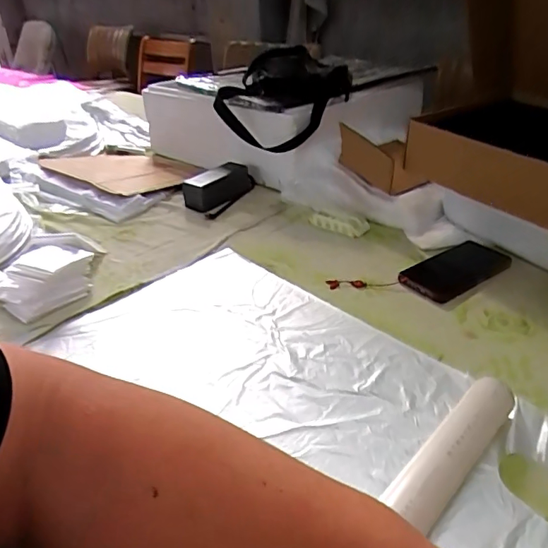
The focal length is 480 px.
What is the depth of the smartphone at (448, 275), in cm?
69.8
